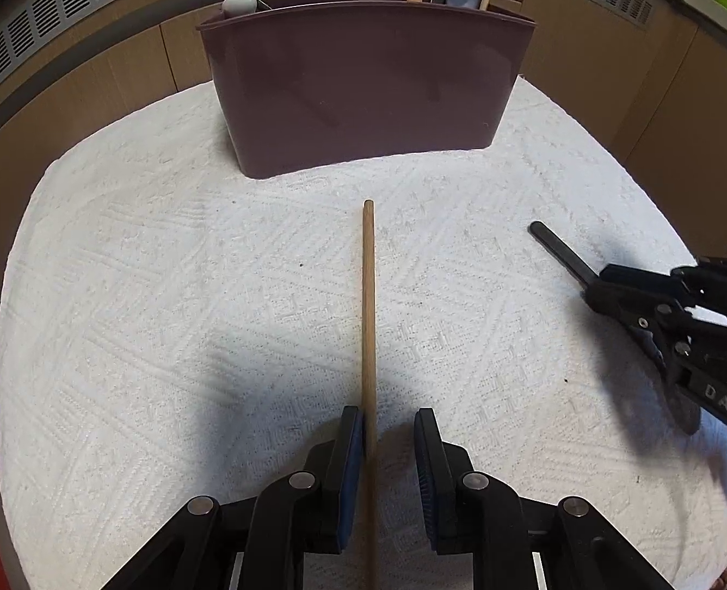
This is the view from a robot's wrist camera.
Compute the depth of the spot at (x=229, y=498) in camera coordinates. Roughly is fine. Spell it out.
eleven centimetres

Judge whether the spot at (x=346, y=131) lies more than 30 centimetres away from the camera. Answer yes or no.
no

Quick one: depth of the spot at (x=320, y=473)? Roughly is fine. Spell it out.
eight centimetres

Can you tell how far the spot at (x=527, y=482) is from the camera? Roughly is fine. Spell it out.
eleven centimetres

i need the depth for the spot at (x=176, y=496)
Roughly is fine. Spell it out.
ten centimetres

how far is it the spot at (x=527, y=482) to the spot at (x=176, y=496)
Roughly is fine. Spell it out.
fifteen centimetres

